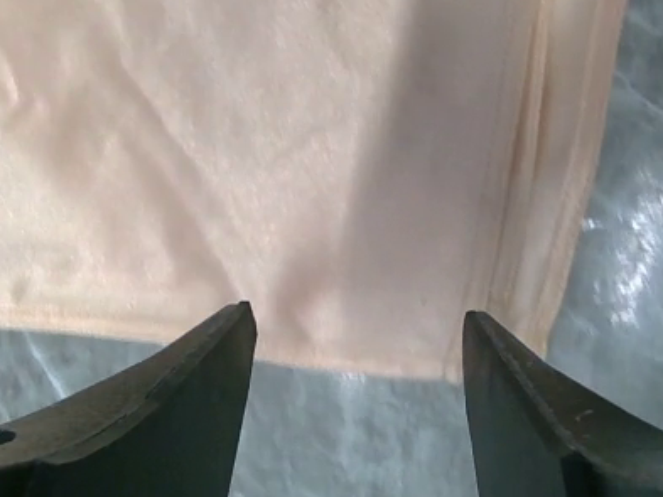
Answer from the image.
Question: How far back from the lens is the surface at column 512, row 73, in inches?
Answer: 7.3

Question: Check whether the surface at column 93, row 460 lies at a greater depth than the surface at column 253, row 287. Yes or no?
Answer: No

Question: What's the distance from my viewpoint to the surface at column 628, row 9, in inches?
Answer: 6.8

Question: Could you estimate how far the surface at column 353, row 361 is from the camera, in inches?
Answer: 8.7

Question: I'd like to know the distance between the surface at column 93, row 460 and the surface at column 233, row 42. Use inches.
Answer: 6.1

